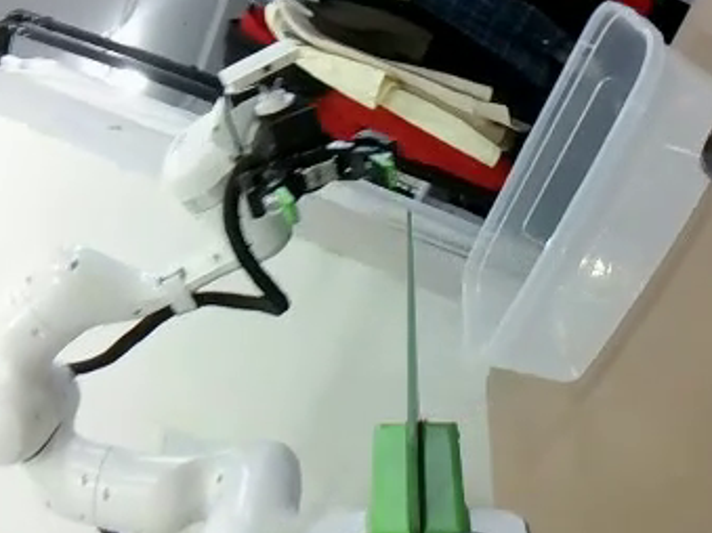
Question: Which of these is closer to the viewer: the surface at (139, 53) or the surface at (80, 171)?
Answer: The surface at (80, 171).

Question: Find the distance between the surface at (477, 116) and the camera. Round it.
Answer: Approximately 1.8 m.

Question: How far back from the lens is the surface at (194, 105)? Round it.
Answer: Approximately 2.2 m.

Question: How far is the surface at (511, 156) from where the picture was taken? Round it.
Answer: Approximately 1.9 m.

Question: In this picture, how far from the camera is the surface at (72, 212)? Round it.
Answer: Approximately 1.9 m.

Question: The surface at (290, 399) is how far from the camera? Round it.
Answer: Approximately 2.1 m.

Question: what's the real distance the surface at (477, 116) to the surface at (194, 105)
Round it.
Answer: Approximately 0.9 m.

